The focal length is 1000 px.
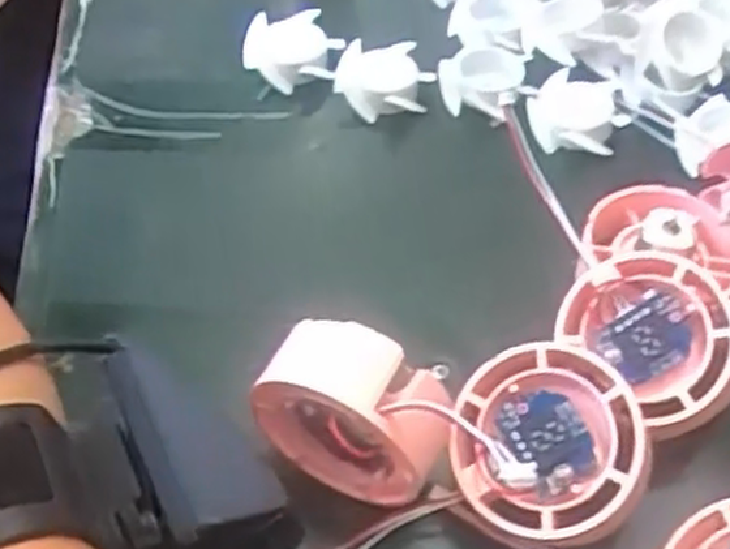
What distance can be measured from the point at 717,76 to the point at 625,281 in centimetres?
14.6

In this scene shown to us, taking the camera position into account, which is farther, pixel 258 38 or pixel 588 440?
pixel 258 38

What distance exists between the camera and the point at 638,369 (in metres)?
0.302

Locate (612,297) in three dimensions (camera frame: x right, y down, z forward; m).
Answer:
(0.077, 0.007, 0.309)

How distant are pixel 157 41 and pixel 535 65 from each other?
16.2cm

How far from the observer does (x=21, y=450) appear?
0.229 meters

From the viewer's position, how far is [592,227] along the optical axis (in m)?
0.345

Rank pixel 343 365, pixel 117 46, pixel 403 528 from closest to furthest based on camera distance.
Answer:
pixel 343 365, pixel 403 528, pixel 117 46

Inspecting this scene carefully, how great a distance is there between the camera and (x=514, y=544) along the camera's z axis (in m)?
0.290

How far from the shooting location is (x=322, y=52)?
1.345 ft

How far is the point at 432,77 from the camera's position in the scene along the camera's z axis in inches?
16.01

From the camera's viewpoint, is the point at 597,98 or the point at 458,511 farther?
the point at 597,98

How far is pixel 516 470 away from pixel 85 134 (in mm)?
215

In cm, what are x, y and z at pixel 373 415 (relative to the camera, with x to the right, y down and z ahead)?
(0.2, 3.6, 26.0)

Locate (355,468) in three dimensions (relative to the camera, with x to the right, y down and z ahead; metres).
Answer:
(-0.003, 0.056, 0.290)

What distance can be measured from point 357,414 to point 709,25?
255 mm

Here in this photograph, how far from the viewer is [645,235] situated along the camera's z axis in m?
0.333

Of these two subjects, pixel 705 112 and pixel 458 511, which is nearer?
pixel 458 511

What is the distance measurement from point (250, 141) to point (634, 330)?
0.172 metres

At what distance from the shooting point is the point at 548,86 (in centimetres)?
40.5

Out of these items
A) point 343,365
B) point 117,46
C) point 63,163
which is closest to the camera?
point 343,365

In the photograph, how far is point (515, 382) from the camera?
0.287m

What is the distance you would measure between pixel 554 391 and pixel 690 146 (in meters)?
0.156
